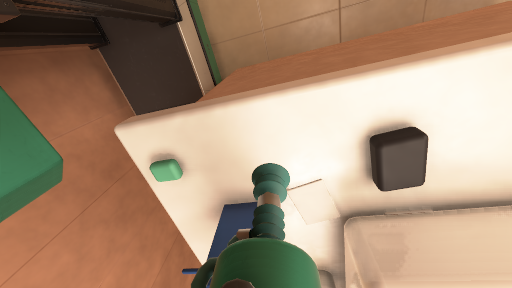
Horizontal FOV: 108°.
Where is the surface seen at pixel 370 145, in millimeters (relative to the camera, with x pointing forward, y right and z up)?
(241, 146, -2)

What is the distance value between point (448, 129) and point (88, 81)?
1261 mm

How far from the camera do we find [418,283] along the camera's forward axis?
216 mm

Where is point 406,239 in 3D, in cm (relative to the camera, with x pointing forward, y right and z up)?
(25.7, 20.5, -13.0)

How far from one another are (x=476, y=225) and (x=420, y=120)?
168mm

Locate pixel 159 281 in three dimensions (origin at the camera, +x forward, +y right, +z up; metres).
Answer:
(1.119, -0.571, -0.814)

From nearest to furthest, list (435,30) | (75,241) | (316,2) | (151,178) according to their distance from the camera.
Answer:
(151,178) < (435,30) < (75,241) < (316,2)

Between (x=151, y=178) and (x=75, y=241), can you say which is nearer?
(x=151, y=178)

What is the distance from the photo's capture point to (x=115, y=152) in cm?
97.6

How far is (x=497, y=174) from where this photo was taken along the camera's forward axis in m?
0.254

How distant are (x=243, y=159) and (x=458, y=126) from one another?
0.894 ft

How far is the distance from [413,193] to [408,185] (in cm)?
6.3

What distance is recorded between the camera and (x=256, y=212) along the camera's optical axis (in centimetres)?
9.6

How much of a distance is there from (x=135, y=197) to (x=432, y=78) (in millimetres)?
1261

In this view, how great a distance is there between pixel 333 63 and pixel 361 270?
1.517ft

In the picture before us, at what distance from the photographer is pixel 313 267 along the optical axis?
0.064 m

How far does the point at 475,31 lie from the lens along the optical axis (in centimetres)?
43.2

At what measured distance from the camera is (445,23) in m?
0.639

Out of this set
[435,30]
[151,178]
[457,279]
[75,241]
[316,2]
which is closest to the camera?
[457,279]

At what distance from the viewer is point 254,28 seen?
0.945 m

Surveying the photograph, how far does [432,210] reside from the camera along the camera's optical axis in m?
0.289

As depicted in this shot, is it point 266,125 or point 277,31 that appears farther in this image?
point 277,31

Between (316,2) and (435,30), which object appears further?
(316,2)
